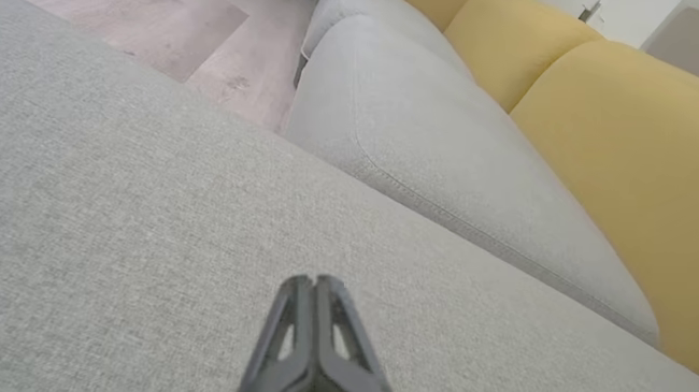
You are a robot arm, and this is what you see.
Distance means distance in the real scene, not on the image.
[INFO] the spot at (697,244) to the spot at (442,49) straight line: 1226 mm
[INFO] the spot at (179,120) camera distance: 329 mm
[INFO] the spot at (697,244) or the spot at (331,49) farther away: the spot at (331,49)
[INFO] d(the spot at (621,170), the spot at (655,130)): 99 mm
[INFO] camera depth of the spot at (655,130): 1103 mm
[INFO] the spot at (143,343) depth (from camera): 172 mm
